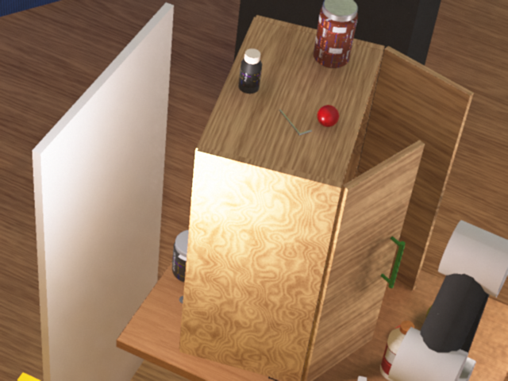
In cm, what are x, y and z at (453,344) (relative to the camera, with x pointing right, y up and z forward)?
(36.7, -28.2, 224.3)

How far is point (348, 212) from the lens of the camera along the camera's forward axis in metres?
2.316

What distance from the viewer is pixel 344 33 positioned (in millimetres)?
2424

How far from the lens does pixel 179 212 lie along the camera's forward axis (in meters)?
4.108

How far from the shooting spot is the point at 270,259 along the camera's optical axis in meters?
2.442

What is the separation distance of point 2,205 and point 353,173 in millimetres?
1698

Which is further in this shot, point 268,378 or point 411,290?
point 411,290

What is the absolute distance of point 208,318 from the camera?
2.626m

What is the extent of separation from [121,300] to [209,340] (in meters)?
0.624

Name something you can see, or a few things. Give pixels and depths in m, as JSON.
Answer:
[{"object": "jar", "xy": [335, 32], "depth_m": 2.421}]

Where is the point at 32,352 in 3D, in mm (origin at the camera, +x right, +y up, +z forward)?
(-664, -484, 3656)

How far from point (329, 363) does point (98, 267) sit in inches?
25.15

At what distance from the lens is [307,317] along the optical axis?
2.536m

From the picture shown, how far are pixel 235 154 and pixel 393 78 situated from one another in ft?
1.550

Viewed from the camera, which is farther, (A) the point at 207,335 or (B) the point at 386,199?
(A) the point at 207,335

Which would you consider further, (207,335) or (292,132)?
(207,335)

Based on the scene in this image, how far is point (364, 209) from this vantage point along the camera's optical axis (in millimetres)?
2356

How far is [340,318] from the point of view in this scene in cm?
260.8
